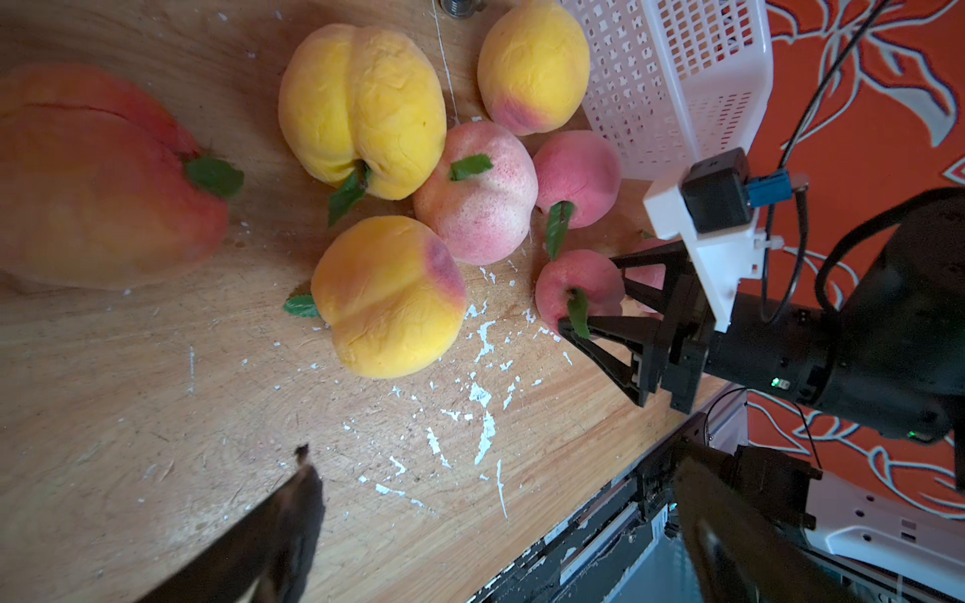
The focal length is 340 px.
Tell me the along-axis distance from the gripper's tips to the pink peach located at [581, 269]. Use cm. About 18.6 centimeters.
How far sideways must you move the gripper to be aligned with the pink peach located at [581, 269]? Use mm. For the pink peach located at [581, 269]: 75 millimeters to the right.
